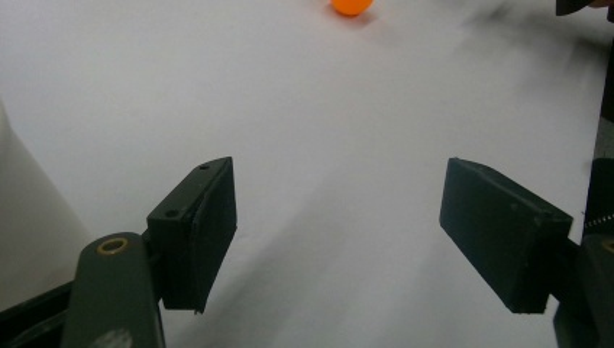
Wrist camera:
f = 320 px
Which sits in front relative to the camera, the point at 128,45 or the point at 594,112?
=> The point at 128,45.
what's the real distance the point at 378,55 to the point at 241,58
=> 0.106 m.
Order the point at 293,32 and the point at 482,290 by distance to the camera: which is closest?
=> The point at 482,290.
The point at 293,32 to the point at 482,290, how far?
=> 0.211 m.
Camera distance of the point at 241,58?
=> 0.214 m.
